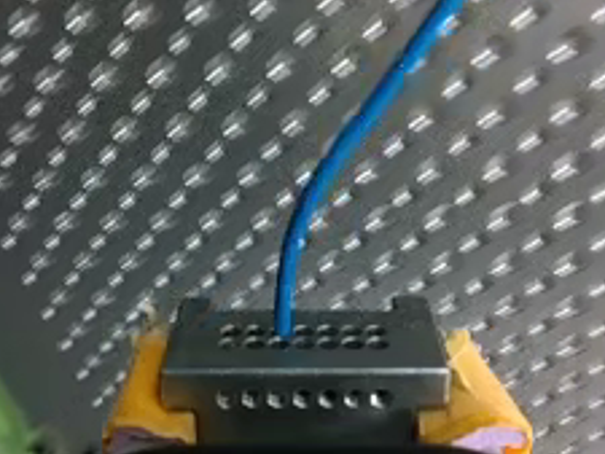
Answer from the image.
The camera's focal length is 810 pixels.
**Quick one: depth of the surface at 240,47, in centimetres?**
24.6 centimetres or so.

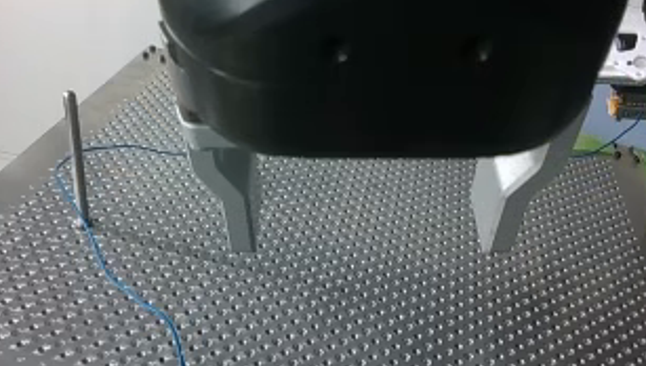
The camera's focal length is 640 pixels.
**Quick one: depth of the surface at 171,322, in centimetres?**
57.1 centimetres or so.

